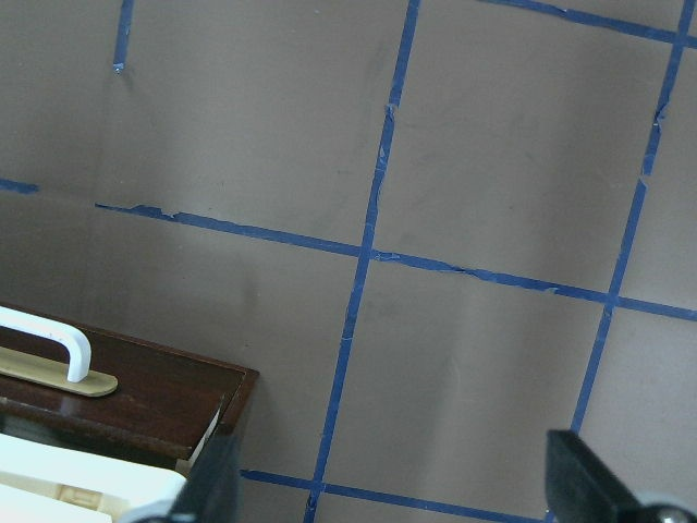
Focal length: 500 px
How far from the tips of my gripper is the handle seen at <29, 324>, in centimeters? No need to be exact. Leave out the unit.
26
